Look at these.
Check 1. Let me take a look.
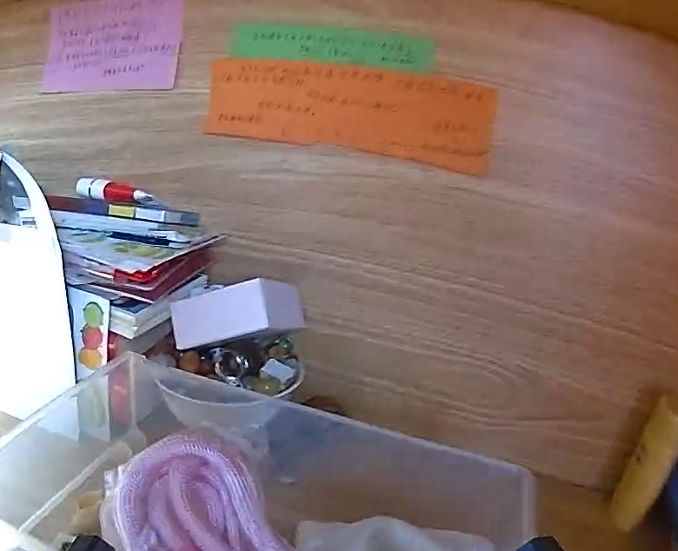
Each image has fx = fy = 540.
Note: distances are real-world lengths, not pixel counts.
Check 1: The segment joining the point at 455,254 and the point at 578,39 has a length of 17.9 centimetres.
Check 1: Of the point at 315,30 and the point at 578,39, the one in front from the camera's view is the point at 578,39.
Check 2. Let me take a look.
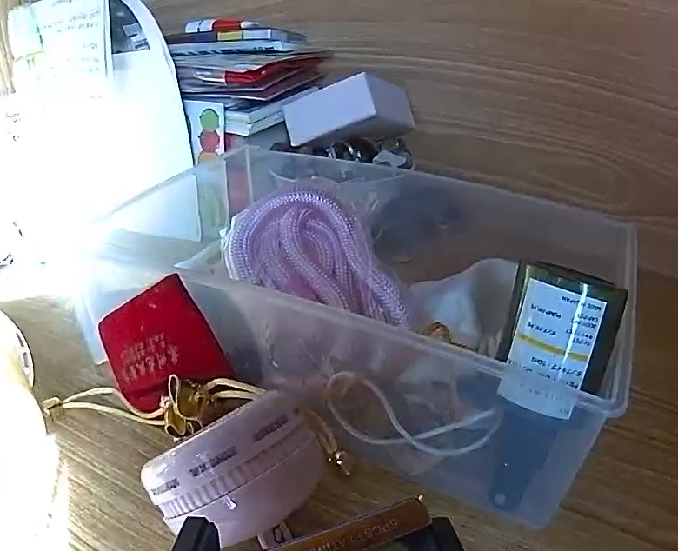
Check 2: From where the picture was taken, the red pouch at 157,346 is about 21.9 centimetres away.
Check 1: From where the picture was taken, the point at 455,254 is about 37.2 centimetres away.
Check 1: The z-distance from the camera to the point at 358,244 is 39.0 centimetres.
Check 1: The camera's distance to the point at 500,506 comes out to 26.4 centimetres.
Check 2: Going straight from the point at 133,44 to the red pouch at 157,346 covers 24.8 centimetres.
